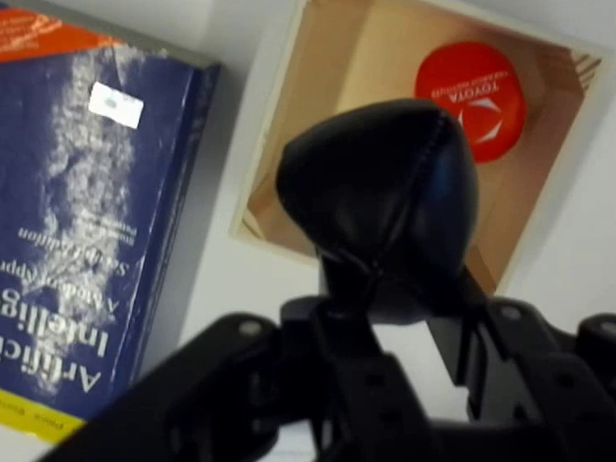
The 3D distance between the wooden box at (313, 70) and pixel (237, 155) comes to 6.4 centimeters.
The distance from the camera to the wooden box at (313, 70) is 31.9 centimeters.
distance from pixel (354, 425) to pixel (235, 49) is roughly 26.9 centimeters
From the camera's viewpoint, the closer of pixel (113, 110) and pixel (354, 425) is pixel (354, 425).
